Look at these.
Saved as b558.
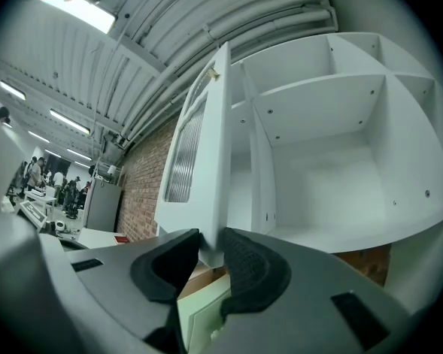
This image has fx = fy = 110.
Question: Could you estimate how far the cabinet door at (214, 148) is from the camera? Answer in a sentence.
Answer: The depth is 5.0 inches.

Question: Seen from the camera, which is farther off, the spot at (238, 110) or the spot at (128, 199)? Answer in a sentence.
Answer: The farther one is the spot at (128, 199).

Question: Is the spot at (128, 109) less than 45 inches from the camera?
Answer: No

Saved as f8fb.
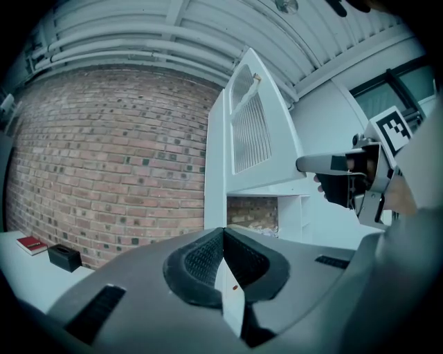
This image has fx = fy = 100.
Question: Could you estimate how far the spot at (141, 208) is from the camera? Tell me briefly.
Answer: Approximately 19.5 inches.

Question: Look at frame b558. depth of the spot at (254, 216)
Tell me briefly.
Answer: About 6.5 inches.

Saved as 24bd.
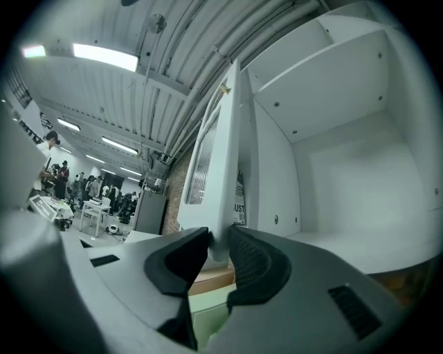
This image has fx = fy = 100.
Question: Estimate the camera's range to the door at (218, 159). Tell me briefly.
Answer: Close to 5.2 inches.

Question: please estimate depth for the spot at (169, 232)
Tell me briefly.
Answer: About 58.0 inches from the camera.

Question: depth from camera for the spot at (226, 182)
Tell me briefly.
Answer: About 4.5 inches.

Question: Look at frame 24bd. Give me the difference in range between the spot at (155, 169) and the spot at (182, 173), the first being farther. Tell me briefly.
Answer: Looks like 76.6 inches.

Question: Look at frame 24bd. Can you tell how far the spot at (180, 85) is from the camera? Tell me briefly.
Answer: Looks like 47.6 inches.

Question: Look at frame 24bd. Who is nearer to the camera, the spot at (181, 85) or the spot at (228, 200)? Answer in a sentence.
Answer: Pretty sure it's the spot at (228, 200).

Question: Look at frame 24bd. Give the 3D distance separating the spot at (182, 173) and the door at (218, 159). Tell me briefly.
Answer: ~69.6 inches

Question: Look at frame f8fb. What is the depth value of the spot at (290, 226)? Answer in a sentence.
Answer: I'd estimate 29.1 inches.

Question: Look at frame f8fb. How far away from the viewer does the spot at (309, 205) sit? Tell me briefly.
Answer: 32.9 inches, roughly.

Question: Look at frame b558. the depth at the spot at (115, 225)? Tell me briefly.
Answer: 59.0 inches, roughly.

